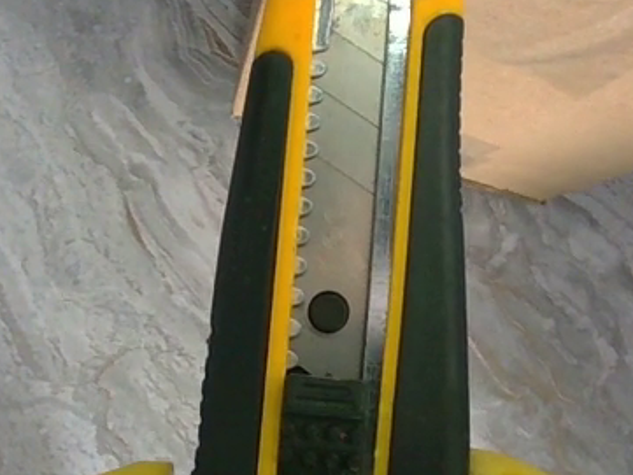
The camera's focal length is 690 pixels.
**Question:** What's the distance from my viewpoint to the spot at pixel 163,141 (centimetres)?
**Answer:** It's roughly 26.7cm from the lens.

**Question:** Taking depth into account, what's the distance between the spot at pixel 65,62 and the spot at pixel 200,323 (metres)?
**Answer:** I get 0.116m.

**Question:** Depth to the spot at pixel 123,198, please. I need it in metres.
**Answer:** It's about 0.262m away.

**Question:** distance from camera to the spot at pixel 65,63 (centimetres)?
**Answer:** Maybe 26.5cm.

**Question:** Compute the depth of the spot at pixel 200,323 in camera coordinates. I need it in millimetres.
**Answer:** It's 260mm away.

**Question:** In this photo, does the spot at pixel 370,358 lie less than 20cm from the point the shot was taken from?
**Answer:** Yes

